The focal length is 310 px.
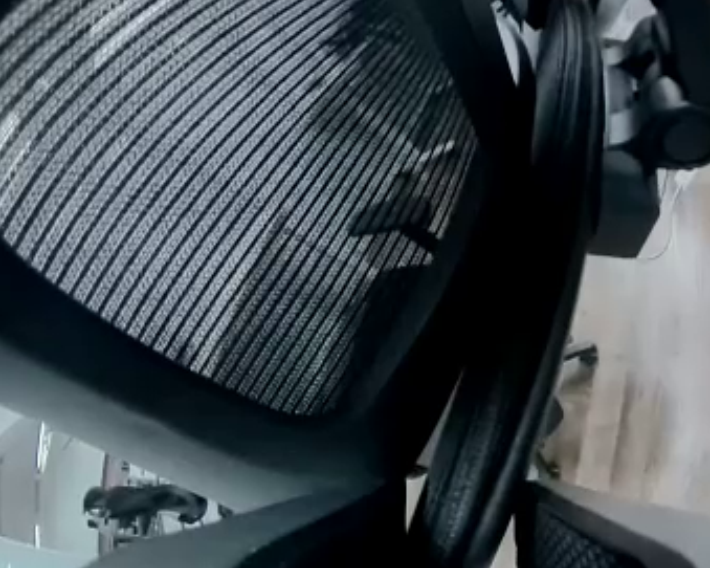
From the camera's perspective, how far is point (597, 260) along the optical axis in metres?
0.813

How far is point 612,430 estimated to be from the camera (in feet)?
1.876

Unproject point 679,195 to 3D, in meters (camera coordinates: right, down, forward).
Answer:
(0.982, -0.337, 0.654)

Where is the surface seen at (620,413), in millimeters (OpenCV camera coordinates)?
(672, 332, 574)

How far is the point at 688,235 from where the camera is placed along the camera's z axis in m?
0.595

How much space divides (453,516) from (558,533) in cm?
3.3

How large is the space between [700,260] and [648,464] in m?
0.603

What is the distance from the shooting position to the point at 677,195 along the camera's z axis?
2.166 feet

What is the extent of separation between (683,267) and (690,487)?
61.7cm

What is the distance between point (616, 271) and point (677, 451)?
1.856 feet

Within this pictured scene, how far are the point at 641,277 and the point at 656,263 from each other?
6.8 cm

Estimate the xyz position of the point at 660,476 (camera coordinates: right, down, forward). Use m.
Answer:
(0.696, 0.455, 0.422)

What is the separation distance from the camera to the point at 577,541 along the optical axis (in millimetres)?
50

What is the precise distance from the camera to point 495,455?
8.1cm

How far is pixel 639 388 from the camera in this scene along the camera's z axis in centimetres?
56.0

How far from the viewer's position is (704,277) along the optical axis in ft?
1.701

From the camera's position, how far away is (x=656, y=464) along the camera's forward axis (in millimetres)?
444
